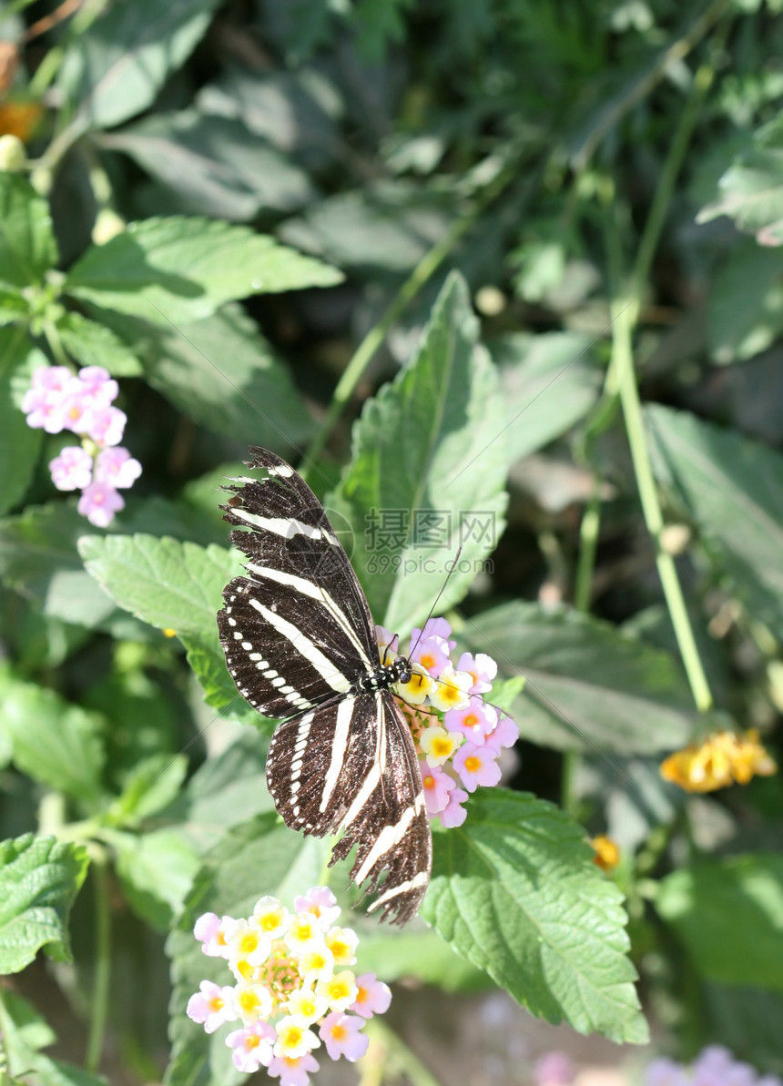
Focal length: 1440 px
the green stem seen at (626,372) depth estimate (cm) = 28.5
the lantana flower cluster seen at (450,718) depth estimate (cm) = 21.1
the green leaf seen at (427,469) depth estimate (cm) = 24.8
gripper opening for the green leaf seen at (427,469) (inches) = 1.0
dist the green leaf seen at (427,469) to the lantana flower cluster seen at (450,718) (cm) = 5.3
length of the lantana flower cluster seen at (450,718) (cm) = 3.0
